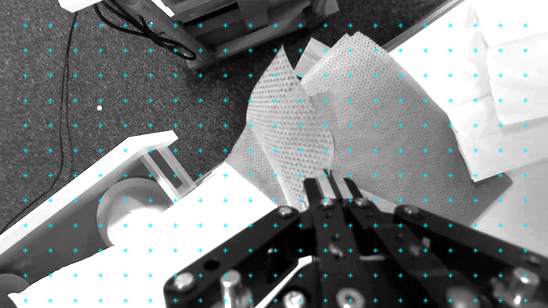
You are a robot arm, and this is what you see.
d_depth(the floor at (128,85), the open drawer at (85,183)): 0.815 m
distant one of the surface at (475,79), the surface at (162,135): the surface at (162,135)
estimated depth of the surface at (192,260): 0.347 m
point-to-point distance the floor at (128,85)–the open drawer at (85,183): 0.939 m
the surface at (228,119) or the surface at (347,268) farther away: the surface at (228,119)
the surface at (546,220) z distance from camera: 0.324 m
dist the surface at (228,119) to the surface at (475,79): 1.003 m
